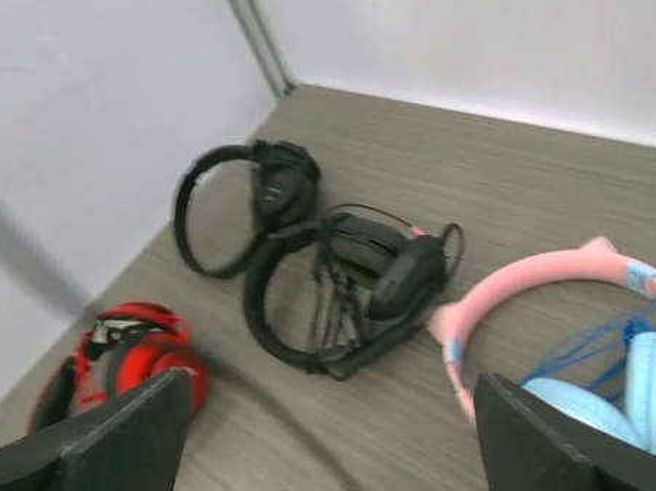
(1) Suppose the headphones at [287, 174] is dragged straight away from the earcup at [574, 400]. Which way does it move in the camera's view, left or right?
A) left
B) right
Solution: A
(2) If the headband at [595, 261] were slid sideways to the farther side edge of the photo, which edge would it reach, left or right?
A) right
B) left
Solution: B
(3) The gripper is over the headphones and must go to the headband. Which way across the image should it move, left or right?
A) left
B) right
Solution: B
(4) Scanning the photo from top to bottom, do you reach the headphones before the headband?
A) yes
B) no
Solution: A
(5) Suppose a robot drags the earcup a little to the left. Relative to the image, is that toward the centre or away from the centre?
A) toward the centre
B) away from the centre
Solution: A
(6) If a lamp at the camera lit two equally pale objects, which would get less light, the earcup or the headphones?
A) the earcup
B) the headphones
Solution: B
